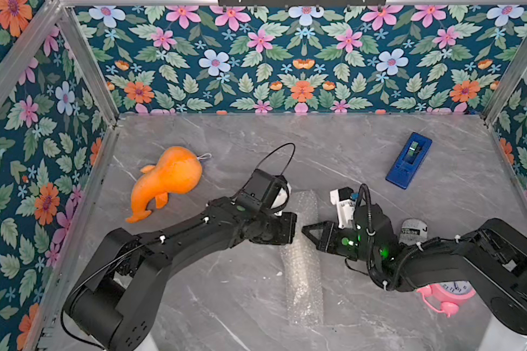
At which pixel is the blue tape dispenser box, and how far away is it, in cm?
(401, 174), 102.5 cm
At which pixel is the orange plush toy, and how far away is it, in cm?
(178, 170), 99.9 cm
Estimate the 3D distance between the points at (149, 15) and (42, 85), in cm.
30.6
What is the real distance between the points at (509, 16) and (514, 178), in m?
0.450
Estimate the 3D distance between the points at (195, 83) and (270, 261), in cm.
56.9
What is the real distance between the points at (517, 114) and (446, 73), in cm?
23.4
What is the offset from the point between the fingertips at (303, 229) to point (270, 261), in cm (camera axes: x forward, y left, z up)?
1.2, 7.7, -7.8
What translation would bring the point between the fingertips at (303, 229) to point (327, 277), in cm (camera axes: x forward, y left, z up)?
-1.1, -5.4, -10.9
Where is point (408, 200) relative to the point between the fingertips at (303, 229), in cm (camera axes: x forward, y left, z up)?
12.0, -28.2, 5.1
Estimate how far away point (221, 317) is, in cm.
85.2
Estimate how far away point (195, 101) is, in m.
1.222
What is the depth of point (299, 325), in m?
0.831
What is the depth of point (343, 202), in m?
0.864
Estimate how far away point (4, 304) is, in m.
0.809
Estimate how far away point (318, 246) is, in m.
0.826
